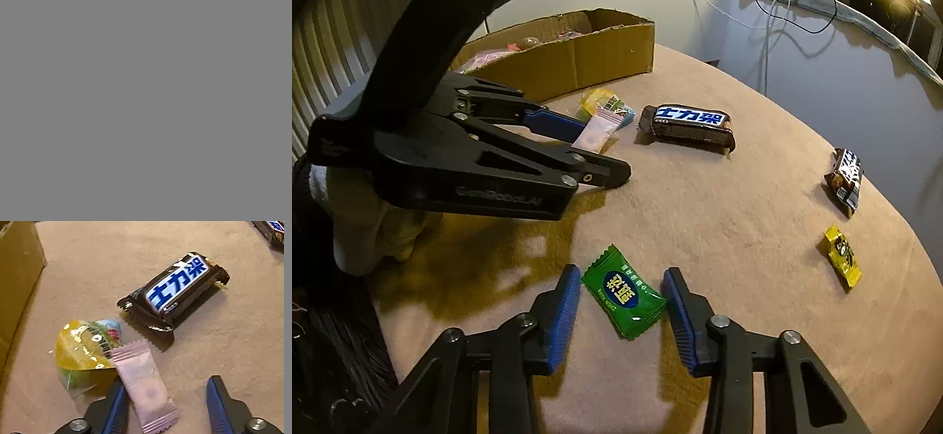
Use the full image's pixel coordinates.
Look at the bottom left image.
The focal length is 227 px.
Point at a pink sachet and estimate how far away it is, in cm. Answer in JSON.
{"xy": [145, 388], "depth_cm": 11.0}
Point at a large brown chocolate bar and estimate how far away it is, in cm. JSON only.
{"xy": [174, 292], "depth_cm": 14.2}
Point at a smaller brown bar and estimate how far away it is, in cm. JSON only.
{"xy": [272, 226], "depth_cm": 20.8}
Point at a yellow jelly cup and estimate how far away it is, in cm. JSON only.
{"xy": [84, 351], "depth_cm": 11.1}
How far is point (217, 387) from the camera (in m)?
0.106
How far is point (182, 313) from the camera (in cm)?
15.4
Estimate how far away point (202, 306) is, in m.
0.159
